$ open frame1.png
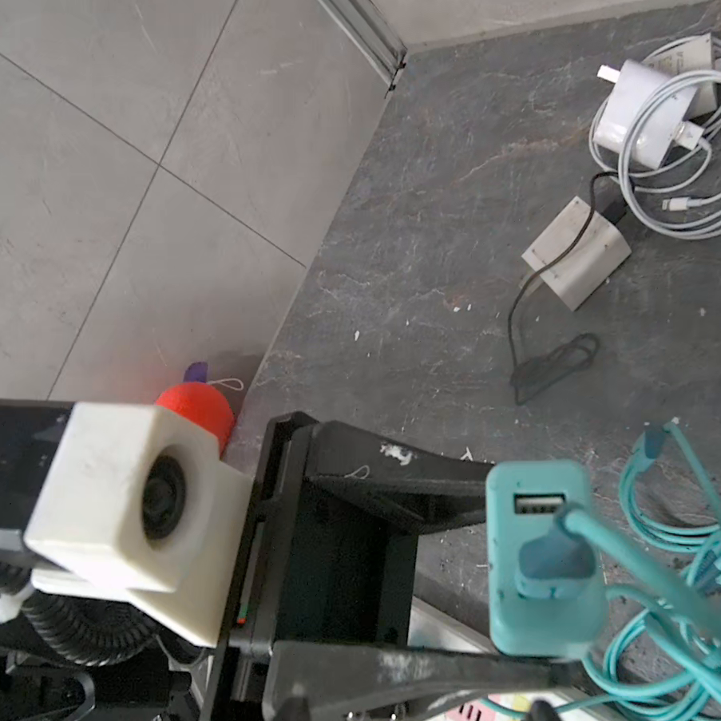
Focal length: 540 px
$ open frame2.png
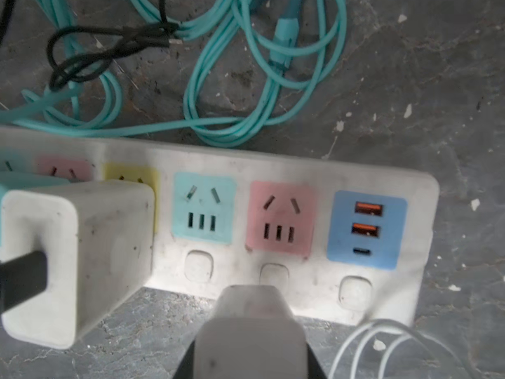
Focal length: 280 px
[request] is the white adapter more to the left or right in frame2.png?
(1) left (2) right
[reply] (1)
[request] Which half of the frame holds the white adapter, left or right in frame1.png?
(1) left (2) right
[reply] (2)
